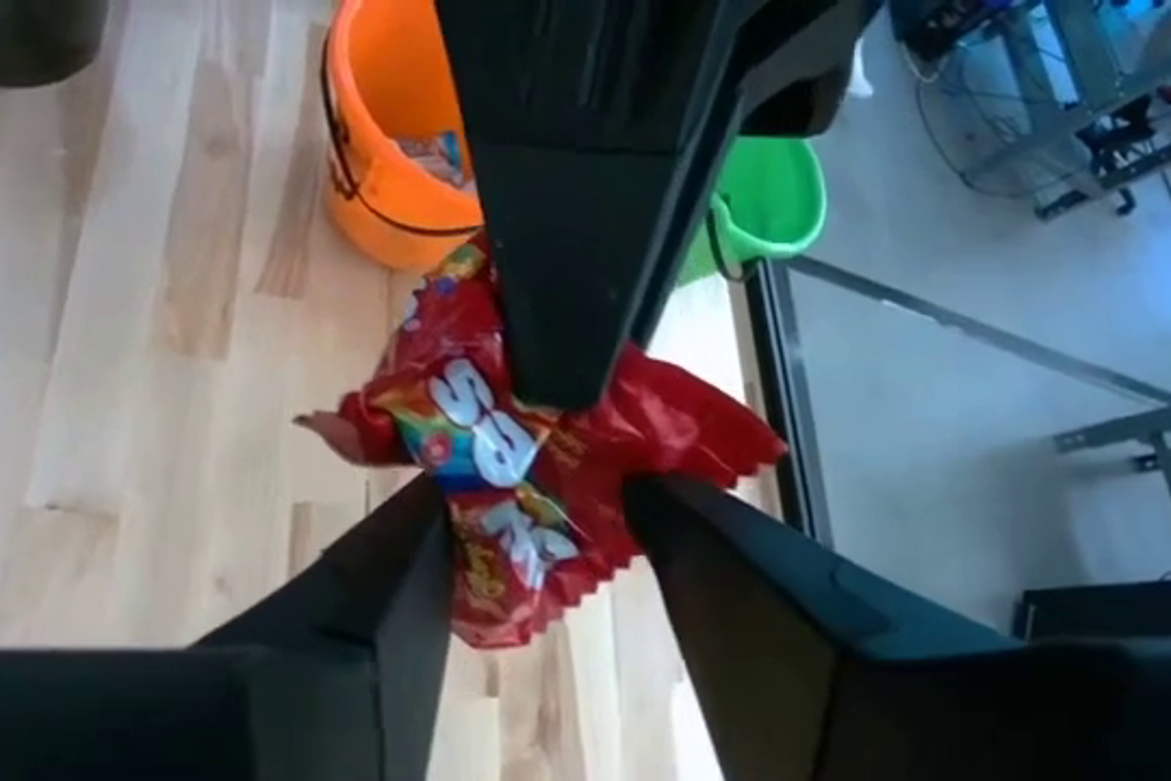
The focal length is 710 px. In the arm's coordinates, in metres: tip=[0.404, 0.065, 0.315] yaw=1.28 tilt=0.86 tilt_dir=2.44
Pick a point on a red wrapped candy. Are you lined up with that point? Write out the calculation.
Red wrapped candy: at (508, 461)
Where the gripper would land if lowered straight down: (576, 508)
Offset right in the image ≈ -0.014 m
Offset up in the image ≈ 0.004 m
Image right, in the arm's axes = (cos(yaw), sin(yaw)) = (cos(1.28), sin(1.28)) = (0.287, 0.958)
Image up, in the arm's axes = (-sin(yaw), cos(yaw)) = (-0.958, 0.287)
Move = offset right × image right + offset up × image up = -0.014 × (0.287, 0.958) + 0.004 × (-0.958, 0.287) = (-0.008, -0.012) m
Target = tip + move = (0.404, 0.065) + (-0.008, -0.012) = (0.396, 0.053) m
Length of the move = √((-0.008)² + (-0.012)²) = 0.014 m
Lined up (within 0.02 m)? 0.014 < 0.02, so yes
